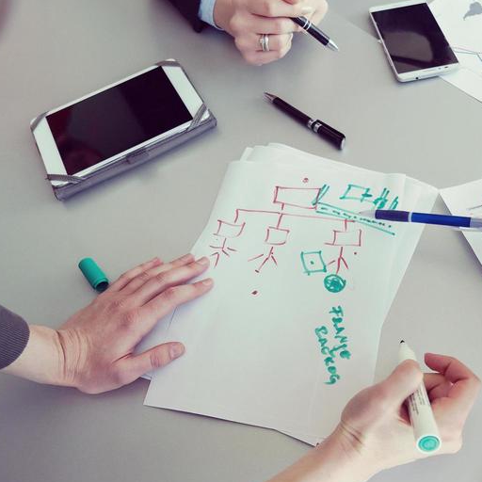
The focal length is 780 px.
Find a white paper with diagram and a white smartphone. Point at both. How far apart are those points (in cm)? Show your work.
White paper with diagram: at (290, 292), depth ≈ 59.4 cm
White smartphone: at (119, 126), depth ≈ 67.8 cm
Offset across the image ≈ 20.7 cm
Depth offset = 67.8 - 59.4 = 8.4 cm
Total distance = √(offset across the image² + depth offset²) = √(20.7² + 8.4²) = 22.3 cm
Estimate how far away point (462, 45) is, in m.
0.711
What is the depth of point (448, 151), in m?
0.651
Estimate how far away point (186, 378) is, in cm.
56.7
